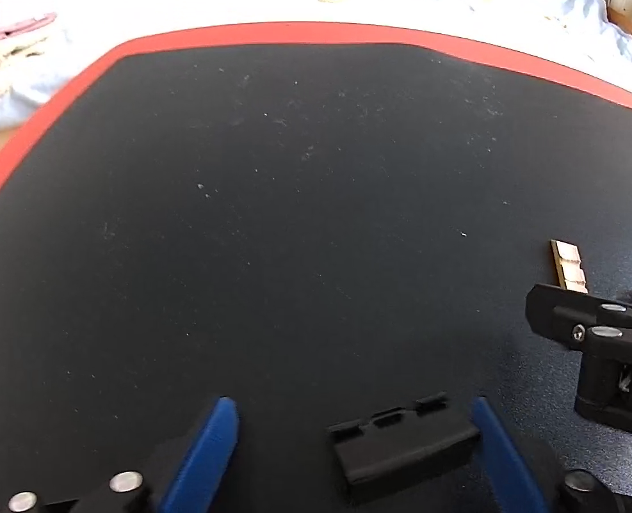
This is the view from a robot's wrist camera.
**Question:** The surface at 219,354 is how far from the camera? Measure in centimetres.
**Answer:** 13.4 centimetres

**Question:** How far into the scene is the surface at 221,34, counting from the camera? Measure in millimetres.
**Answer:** 353 millimetres

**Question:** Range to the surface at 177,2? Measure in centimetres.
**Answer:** 73.2 centimetres

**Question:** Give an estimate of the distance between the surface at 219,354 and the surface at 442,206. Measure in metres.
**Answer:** 0.121 metres

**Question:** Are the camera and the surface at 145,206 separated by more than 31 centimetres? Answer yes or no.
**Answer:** no

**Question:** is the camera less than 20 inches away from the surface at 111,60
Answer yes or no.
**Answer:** yes

